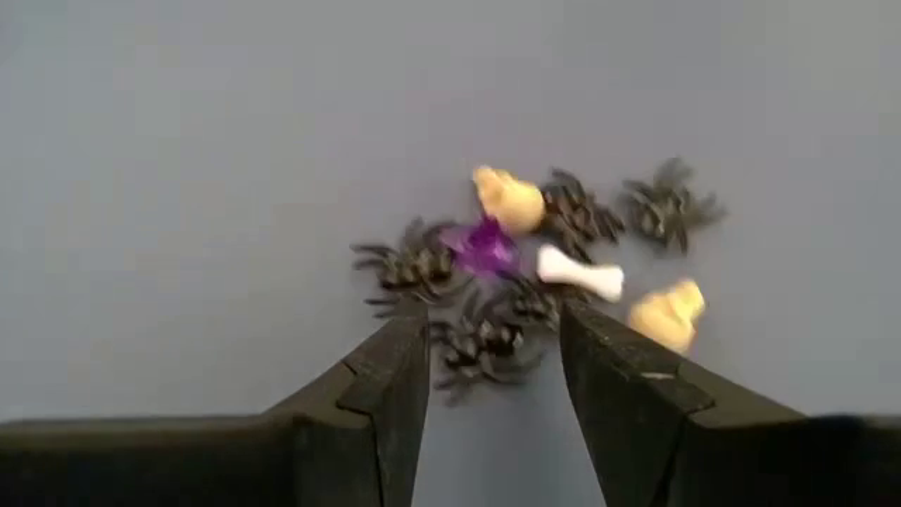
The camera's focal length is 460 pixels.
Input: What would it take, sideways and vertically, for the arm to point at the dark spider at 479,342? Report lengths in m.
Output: left 0.003, then down 0.008
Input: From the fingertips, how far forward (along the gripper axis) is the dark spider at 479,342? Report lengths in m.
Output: 0.008
